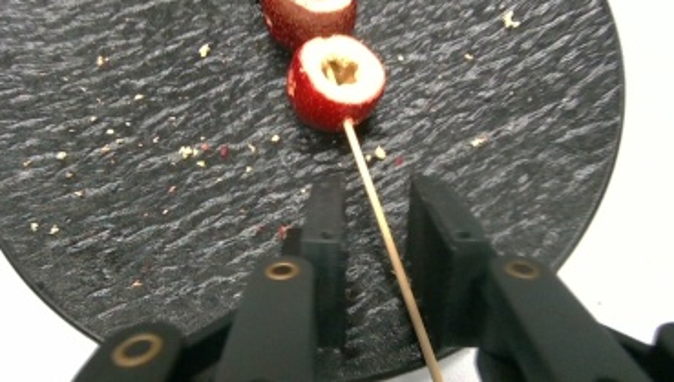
depth of the wooden skewer at column 388, row 244: 0.093m.
depth of the spot at column 4, row 348: 0.122m.
depth of the plate at column 134, row 148: 0.127m.
